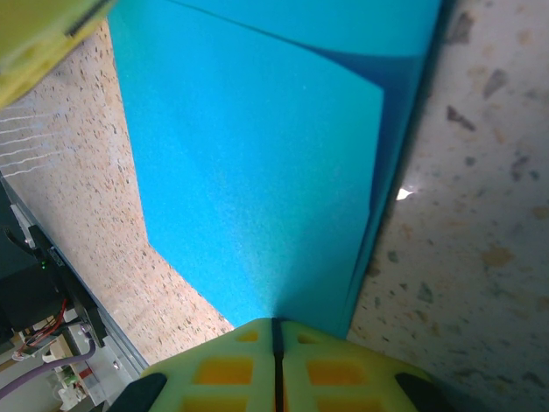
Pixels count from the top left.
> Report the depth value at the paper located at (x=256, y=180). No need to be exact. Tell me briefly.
Along the camera's viewing axis, the paper located at (x=256, y=180) is 8 centimetres out.
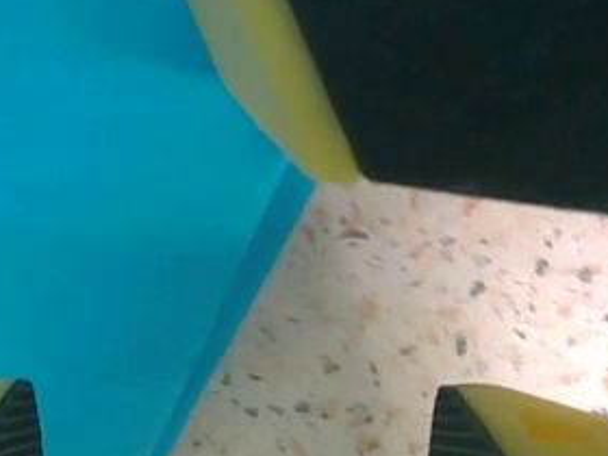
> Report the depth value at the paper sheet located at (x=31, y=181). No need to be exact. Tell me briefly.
Along the camera's viewing axis, the paper sheet located at (x=31, y=181) is 12 centimetres out.
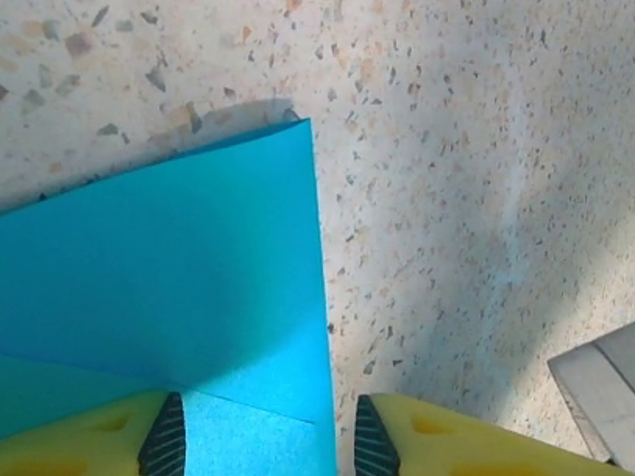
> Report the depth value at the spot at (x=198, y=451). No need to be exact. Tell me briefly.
Along the camera's viewing axis, the spot at (x=198, y=451) is 10 centimetres out.
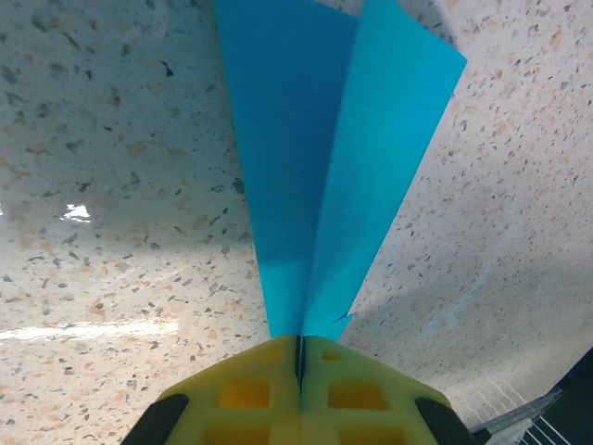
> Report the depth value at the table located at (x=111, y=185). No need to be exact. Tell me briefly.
Along the camera's viewing axis, the table located at (x=111, y=185) is 8 centimetres out.
